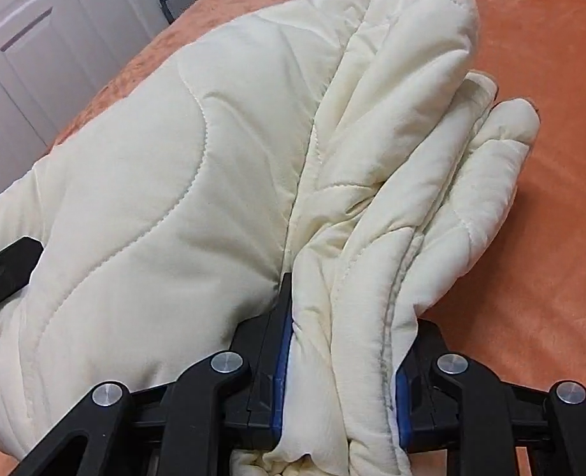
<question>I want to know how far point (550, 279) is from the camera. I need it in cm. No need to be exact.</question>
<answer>Somewhere near 17 centimeters.</answer>
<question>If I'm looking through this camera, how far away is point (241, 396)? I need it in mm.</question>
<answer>Its depth is about 79 millimeters.</answer>
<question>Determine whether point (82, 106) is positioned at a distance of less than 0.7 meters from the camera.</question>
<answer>nope</answer>
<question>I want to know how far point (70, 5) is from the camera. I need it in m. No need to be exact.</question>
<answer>Maybe 1.10 meters.</answer>
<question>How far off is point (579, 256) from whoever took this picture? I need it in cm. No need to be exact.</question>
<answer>That's 17 centimeters.</answer>
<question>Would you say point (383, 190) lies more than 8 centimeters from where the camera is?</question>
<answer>yep</answer>
